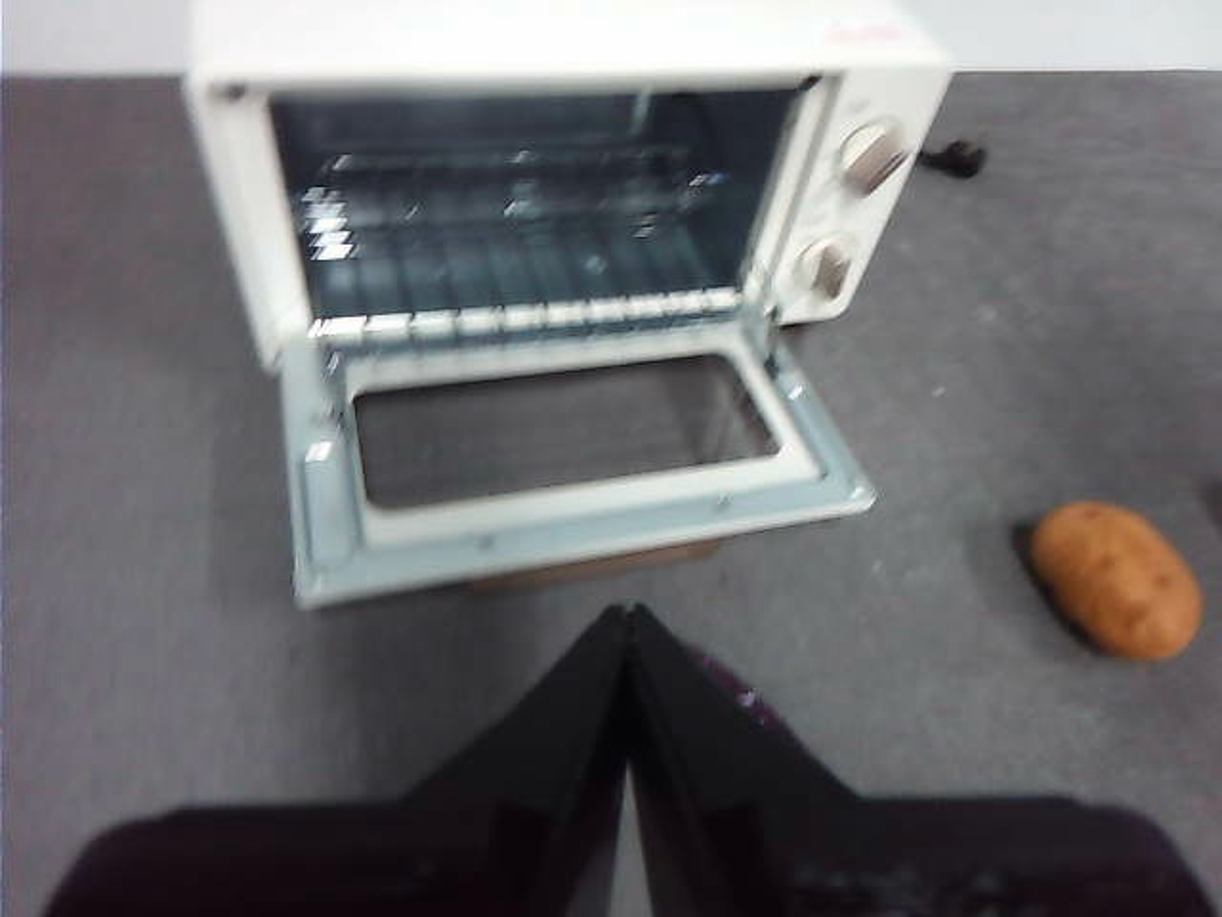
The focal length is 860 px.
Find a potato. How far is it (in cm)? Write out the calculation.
Pixel: (1117, 577)
Opposite edges: (1075, 620), (1160, 535)
Apparent span = √((1160 - 1075)² + (620 - 535)²) = 120 px
True span ≈ 6.3 cm
Depth = focal length × true span / apparent span = 860 × 6.3 / 120 = 45.1 cm
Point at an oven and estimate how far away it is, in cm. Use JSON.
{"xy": [531, 230], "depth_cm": 57.6}
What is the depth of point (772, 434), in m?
0.49
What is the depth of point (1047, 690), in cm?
45.6
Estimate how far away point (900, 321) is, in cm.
62.9
